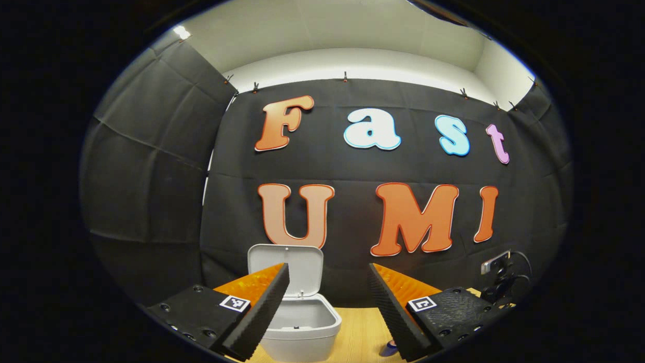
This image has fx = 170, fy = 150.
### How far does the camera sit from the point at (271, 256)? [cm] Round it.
40 cm

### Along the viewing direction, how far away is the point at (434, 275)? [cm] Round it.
52 cm

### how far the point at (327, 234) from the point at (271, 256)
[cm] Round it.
30 cm

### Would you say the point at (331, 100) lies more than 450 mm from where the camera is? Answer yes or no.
Yes

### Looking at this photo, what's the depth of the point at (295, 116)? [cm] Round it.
82 cm

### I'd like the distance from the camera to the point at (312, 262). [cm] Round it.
44 cm

